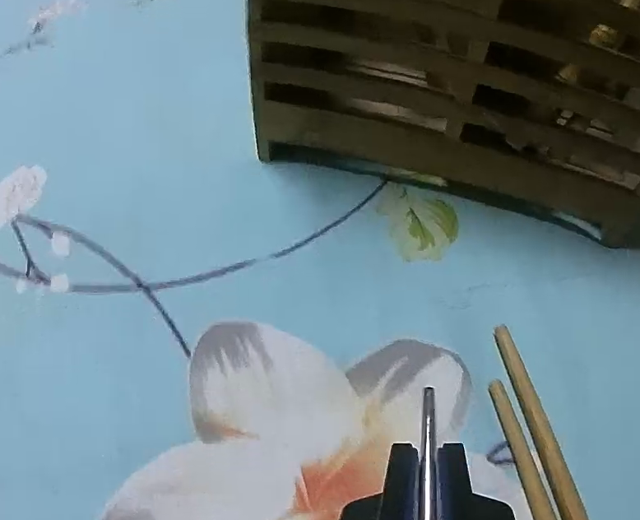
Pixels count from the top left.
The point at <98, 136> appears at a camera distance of 19.8 centimetres.
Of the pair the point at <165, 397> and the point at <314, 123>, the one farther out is the point at <314, 123>.
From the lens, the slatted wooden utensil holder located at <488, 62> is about 13.5 centimetres away.
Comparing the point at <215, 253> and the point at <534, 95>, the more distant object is the point at <215, 253>.
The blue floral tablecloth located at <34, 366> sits 13.6 centimetres from the camera.
